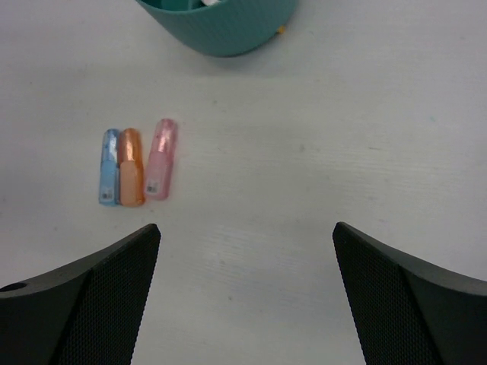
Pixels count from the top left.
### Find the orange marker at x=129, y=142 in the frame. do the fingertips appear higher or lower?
lower

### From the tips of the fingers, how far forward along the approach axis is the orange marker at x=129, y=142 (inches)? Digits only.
6.2

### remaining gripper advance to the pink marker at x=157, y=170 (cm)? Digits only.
12.6

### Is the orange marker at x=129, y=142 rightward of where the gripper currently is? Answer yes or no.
no

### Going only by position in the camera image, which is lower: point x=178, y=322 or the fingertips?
point x=178, y=322

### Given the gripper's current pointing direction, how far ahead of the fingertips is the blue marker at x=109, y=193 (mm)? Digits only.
117

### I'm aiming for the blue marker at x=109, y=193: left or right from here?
left

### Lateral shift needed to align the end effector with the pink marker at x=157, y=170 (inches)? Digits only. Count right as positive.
-3.6

